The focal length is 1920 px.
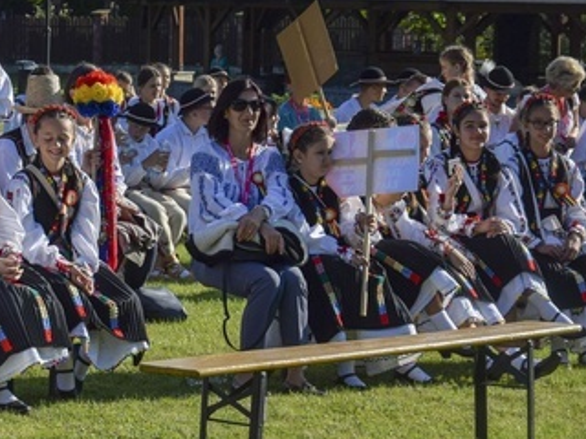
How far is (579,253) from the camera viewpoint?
36.8ft

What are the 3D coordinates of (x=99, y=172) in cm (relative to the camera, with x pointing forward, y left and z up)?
(1077, 109, 26)

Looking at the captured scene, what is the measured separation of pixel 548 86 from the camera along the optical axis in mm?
14012

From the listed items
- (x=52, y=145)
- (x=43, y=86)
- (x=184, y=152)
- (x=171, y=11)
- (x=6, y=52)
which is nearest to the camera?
(x=52, y=145)

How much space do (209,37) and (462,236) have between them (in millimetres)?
29841

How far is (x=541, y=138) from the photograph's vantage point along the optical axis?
11.2 m

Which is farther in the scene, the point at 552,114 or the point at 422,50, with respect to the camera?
the point at 422,50

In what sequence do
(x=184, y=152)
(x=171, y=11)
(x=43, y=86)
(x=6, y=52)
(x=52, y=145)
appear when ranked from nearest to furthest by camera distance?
(x=52, y=145), (x=43, y=86), (x=184, y=152), (x=171, y=11), (x=6, y=52)

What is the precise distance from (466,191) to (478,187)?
0.25 feet

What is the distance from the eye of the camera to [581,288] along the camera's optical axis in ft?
36.6

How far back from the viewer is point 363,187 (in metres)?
9.71

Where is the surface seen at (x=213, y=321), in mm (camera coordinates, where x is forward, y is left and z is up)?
(12302, 510, -651)

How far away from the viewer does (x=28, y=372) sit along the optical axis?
34.5ft

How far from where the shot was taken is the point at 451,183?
36.0 ft

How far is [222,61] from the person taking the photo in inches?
1641

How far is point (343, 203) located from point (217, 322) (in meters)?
2.18

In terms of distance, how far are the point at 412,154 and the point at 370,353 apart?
5.71 ft

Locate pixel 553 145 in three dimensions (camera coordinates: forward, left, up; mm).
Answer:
(11619, -1563, 446)

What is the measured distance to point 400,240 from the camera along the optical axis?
10673 mm

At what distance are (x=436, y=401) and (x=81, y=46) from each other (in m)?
45.6

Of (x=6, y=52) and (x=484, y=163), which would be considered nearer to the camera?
(x=484, y=163)

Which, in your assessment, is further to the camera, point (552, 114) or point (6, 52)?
point (6, 52)

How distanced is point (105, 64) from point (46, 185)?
4318 cm
